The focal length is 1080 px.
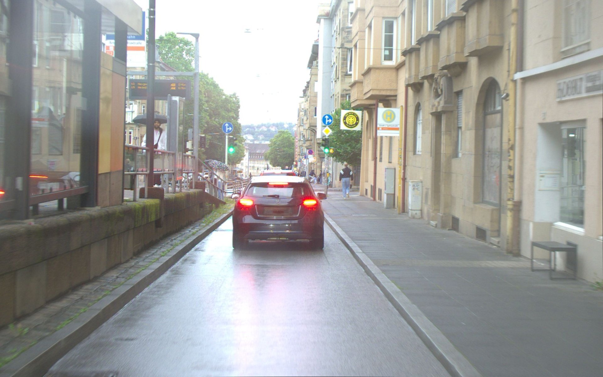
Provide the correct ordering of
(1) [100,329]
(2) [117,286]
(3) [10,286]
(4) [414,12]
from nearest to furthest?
(3) [10,286], (1) [100,329], (2) [117,286], (4) [414,12]

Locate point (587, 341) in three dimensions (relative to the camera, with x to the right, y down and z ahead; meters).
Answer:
(2.54, 1.37, 9.50)

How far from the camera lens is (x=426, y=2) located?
1246 inches

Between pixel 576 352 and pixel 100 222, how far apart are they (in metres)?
5.80

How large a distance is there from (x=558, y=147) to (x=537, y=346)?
29.1 feet

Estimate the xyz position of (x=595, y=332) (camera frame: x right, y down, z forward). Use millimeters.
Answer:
(2772, 1373, 10063)

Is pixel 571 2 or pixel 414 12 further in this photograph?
pixel 414 12

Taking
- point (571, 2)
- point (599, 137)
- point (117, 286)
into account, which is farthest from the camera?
point (571, 2)

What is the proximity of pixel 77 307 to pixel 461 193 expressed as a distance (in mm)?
16510

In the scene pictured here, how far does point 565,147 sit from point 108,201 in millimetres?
7706

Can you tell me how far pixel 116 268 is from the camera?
46.6 feet

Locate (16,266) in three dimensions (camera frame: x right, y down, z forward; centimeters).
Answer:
(-229, 66, 871)

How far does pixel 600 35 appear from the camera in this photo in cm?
1487

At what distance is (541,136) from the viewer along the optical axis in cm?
1778

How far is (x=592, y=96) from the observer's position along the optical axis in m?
14.6

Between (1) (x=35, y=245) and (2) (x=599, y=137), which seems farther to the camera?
(2) (x=599, y=137)

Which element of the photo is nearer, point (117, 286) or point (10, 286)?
point (10, 286)

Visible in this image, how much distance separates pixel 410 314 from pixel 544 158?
23.2 feet

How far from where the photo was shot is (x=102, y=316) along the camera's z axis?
10.5 m

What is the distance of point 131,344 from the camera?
9.53 m

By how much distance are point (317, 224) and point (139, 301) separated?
7960mm

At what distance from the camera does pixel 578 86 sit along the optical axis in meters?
15.2

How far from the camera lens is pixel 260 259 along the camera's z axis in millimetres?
19748
